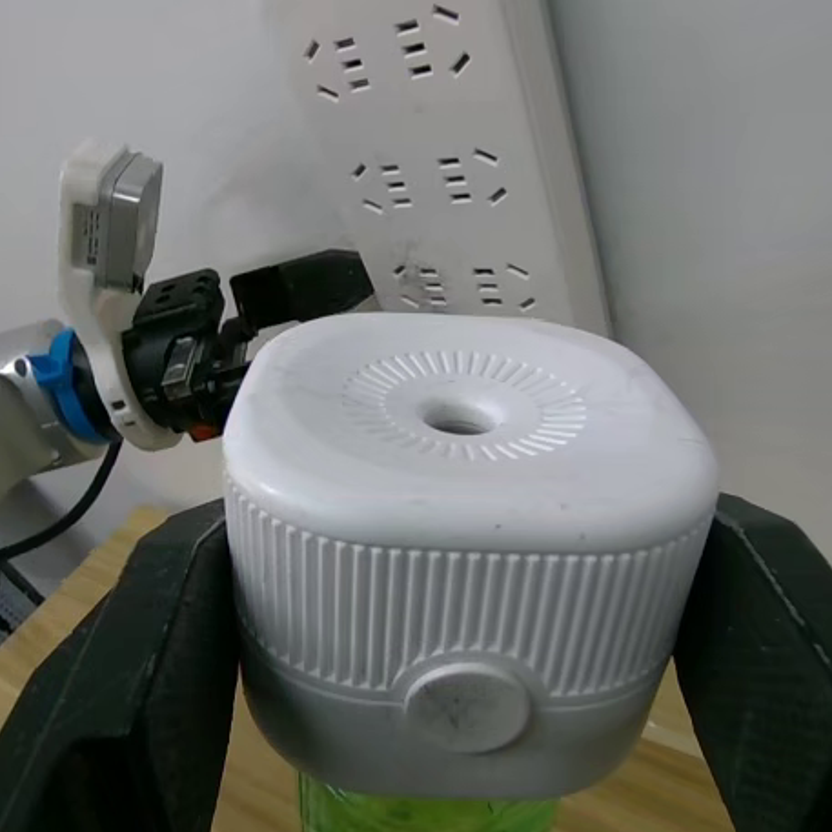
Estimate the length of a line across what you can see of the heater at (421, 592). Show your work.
Real size ≈ 4.9 cm
Edge pixels: (235, 592), (689, 592)
Apparent size = 689 - 235 = 454 px
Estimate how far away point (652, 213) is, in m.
0.242
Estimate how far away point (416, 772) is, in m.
0.079
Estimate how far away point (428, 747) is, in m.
0.076
